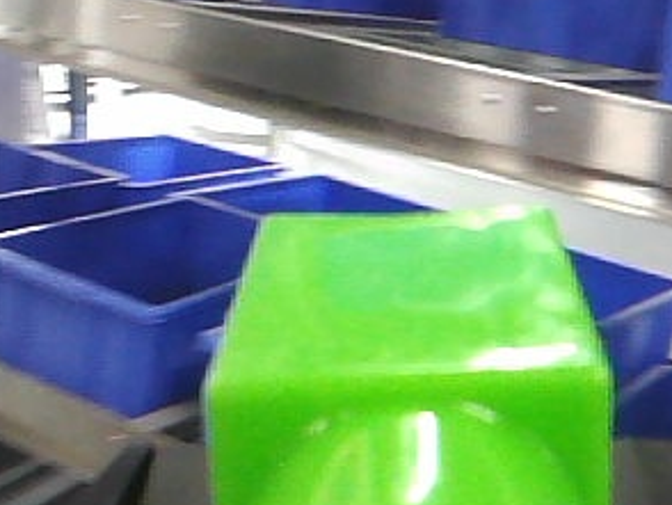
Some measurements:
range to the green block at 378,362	9 centimetres
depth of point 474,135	108 centimetres
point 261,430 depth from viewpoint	9 centimetres
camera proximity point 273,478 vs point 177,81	Point 273,478
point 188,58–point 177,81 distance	3 centimetres
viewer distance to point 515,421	9 centimetres
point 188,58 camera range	125 centimetres
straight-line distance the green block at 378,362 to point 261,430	1 centimetre
